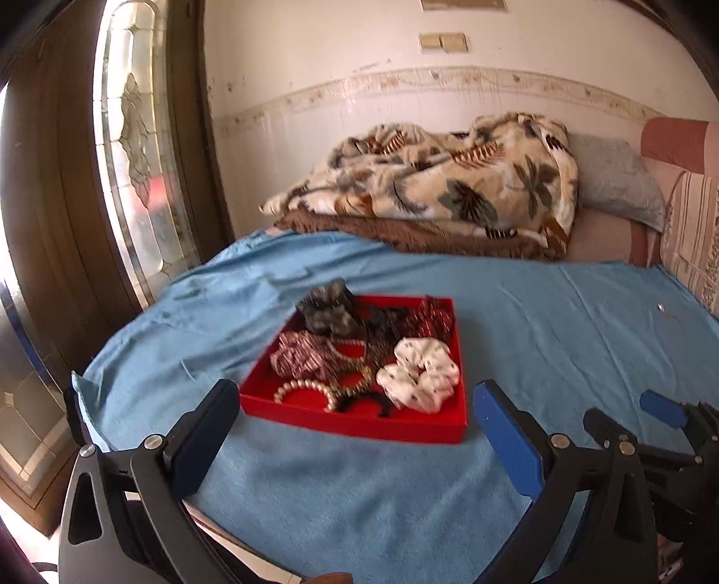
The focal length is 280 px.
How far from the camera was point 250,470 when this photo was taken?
214 mm

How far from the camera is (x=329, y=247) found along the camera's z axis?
71.8 centimetres

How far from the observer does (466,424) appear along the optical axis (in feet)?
0.694

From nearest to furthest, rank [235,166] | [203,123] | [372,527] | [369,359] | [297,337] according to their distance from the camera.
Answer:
1. [372,527]
2. [369,359]
3. [297,337]
4. [203,123]
5. [235,166]

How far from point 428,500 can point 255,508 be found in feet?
0.501

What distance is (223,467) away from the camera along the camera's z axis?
214mm

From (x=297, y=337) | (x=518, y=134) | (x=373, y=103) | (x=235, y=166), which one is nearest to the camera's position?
(x=297, y=337)

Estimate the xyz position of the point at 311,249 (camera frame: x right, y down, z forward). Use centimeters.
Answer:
(-12.3, -13.7, 72.5)

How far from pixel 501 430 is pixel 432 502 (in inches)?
6.28

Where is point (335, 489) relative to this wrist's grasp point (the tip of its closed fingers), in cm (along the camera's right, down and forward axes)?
(-1.9, 13.0, 7.0)

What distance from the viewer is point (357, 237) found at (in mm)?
733

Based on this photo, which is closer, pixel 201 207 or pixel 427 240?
pixel 427 240

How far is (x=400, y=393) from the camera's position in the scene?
0.838ft

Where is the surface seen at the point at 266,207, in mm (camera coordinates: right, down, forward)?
(-342, -354, 962)

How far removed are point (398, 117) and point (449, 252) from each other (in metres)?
0.570

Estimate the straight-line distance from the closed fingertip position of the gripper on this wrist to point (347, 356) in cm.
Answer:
22.4

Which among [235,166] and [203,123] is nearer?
[203,123]

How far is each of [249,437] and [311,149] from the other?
1.066m

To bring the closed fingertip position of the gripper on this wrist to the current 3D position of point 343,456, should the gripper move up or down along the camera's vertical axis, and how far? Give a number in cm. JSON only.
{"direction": "down", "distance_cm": 11.1}

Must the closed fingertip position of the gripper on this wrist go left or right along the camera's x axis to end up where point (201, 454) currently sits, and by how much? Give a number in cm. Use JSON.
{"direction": "left", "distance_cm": 5.0}

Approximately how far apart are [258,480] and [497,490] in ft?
0.711

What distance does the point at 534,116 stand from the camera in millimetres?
632

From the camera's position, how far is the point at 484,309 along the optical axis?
43.1 cm

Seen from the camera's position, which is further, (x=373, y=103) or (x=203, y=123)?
(x=203, y=123)

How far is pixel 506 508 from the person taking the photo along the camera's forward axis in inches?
6.17

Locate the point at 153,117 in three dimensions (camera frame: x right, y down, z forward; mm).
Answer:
(-808, -728, 680)

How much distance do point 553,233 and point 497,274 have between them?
24.0cm
